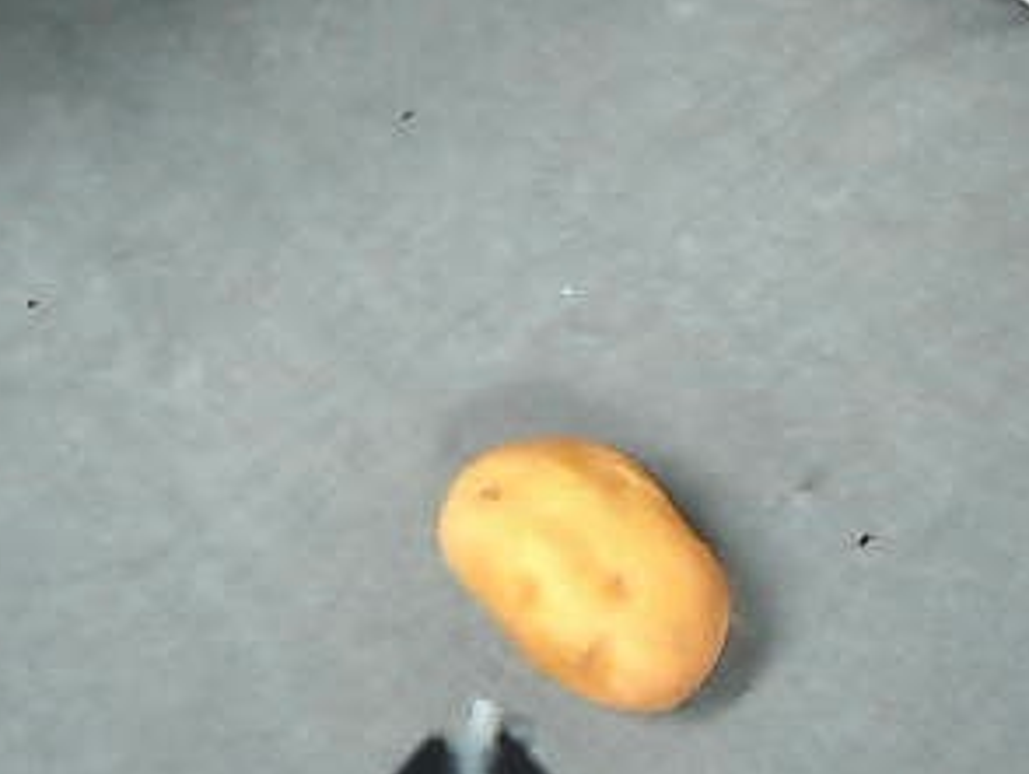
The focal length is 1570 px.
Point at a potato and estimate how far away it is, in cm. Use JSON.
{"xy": [561, 534], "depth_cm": 43.7}
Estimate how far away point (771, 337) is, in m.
0.51
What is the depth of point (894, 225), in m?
0.53
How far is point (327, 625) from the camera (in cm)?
48.4
